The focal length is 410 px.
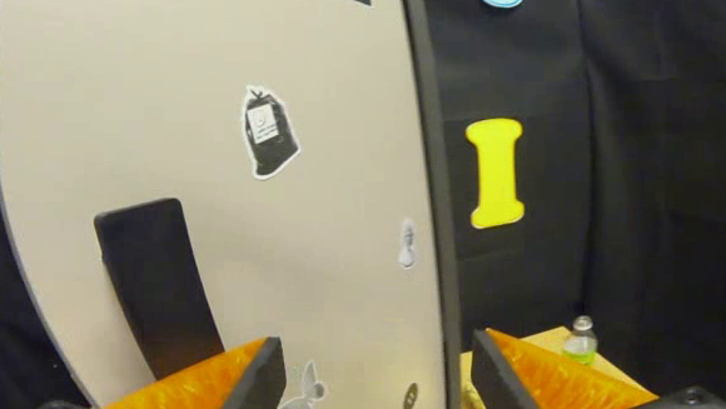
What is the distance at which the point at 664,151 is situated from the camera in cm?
82.4

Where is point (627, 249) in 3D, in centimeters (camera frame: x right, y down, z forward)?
(75.6, 16.8, 100.3)

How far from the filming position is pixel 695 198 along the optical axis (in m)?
0.745

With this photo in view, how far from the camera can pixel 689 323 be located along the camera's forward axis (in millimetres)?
771

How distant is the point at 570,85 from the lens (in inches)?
40.00

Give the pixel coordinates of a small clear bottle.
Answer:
(580, 340)

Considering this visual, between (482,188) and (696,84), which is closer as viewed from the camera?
(696,84)

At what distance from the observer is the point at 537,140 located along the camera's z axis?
1.033 meters

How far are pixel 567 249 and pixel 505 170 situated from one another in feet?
1.223

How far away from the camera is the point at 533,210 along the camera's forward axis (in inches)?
42.43

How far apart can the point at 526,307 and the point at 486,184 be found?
18.63 inches

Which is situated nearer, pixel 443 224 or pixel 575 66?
pixel 443 224

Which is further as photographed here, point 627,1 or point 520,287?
point 520,287

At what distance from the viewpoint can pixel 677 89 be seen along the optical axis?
0.732m

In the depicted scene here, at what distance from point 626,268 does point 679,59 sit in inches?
26.85

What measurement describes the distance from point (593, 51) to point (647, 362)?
107.4 cm

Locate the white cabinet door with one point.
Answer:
(214, 76)

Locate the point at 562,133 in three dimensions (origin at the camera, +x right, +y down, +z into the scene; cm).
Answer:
(56.2, -22.0, 104.2)

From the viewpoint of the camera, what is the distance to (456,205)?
1029 millimetres
